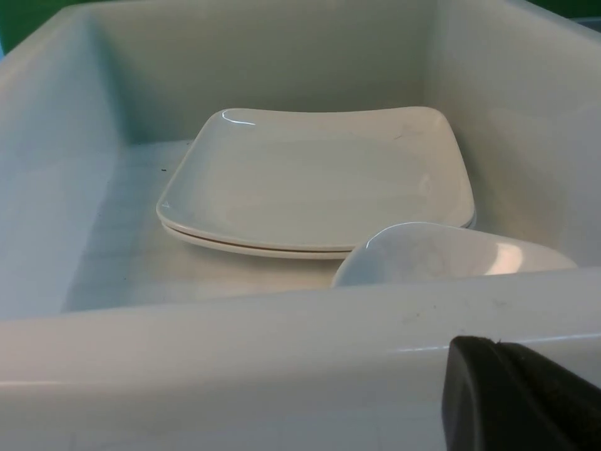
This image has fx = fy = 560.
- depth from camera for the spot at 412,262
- 346mm.
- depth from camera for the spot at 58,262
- 392mm.
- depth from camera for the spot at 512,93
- 440mm.
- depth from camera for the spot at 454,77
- 544mm.
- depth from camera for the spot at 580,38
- 364mm.
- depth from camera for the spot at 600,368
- 157mm.
